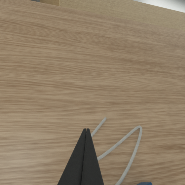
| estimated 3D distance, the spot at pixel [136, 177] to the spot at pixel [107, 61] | 14in |
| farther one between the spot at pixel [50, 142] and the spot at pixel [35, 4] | The spot at pixel [35, 4] |
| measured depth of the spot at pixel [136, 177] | 10in |
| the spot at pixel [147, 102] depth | 15in |
